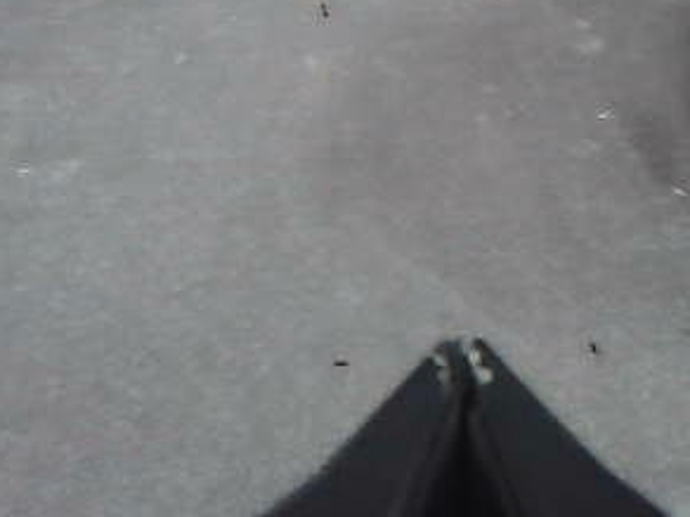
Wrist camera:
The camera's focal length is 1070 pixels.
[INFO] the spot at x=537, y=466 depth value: 9.7 cm
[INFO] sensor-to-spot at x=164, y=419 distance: 30.5 cm
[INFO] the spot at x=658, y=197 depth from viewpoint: 36.7 cm
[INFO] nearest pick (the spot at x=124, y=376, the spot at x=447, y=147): The spot at x=124, y=376
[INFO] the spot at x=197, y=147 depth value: 41.8 cm
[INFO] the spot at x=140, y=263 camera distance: 36.2 cm
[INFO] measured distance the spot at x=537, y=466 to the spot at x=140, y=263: 27.8 cm
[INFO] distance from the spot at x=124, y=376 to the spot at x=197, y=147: 12.4 cm
